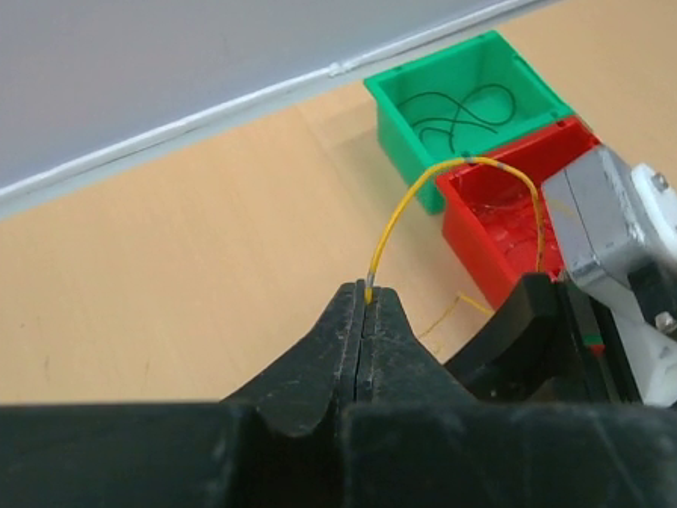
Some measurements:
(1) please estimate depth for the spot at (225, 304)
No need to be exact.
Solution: 20 in.
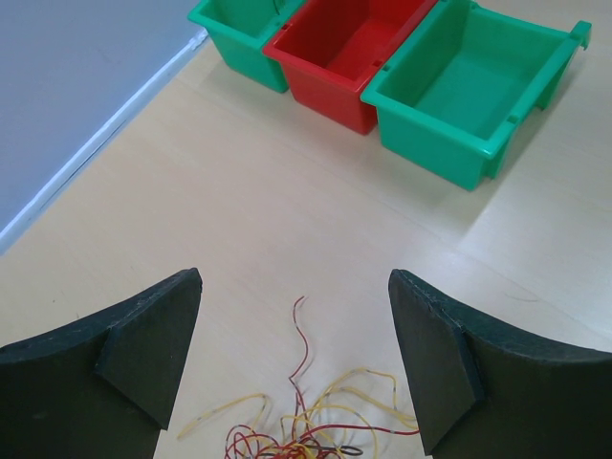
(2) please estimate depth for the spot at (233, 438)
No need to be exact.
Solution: 12 in.
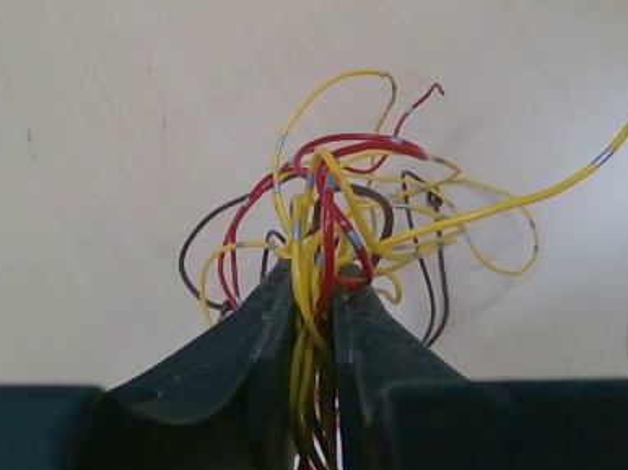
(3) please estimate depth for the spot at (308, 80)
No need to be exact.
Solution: 12 in.
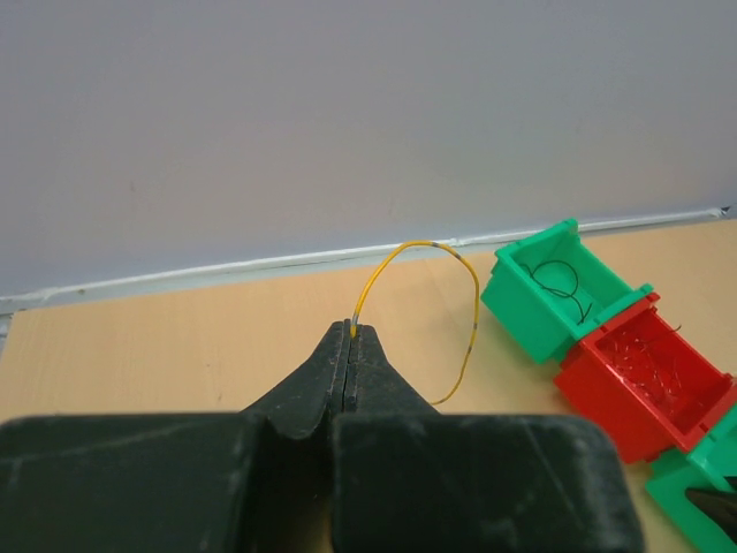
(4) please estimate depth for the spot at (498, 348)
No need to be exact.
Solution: 21 in.
